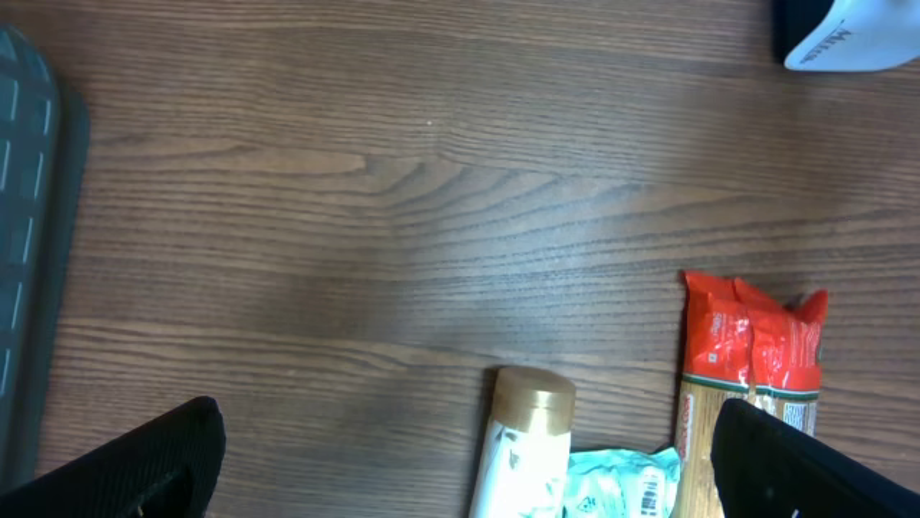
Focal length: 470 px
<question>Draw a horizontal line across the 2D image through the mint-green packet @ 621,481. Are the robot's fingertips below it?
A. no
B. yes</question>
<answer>A</answer>
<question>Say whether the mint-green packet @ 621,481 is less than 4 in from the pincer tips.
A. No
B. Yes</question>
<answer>A</answer>
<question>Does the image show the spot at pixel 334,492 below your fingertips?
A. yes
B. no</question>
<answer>A</answer>
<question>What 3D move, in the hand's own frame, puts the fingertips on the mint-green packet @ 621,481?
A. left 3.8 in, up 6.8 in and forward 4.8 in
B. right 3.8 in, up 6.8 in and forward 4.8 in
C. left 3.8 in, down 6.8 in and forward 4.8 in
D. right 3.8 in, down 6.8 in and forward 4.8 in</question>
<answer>D</answer>
